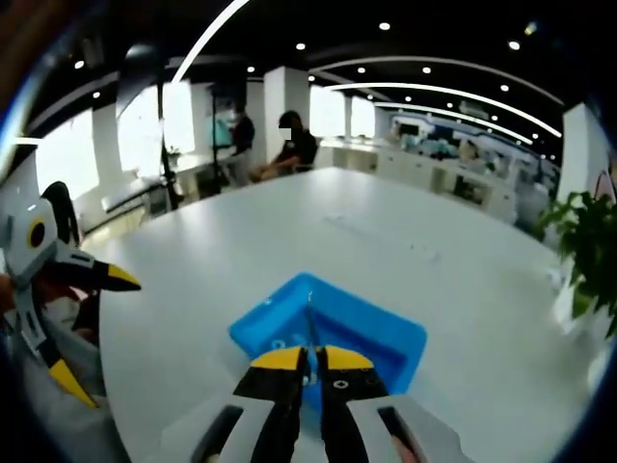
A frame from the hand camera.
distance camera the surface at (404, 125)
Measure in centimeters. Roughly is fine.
374 centimeters
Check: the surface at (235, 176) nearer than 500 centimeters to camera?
Yes
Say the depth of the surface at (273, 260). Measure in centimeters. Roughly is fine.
37 centimeters
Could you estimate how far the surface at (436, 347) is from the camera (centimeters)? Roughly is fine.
21 centimeters
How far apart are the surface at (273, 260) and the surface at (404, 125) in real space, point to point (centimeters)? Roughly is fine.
489 centimeters
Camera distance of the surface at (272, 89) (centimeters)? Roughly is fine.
269 centimeters
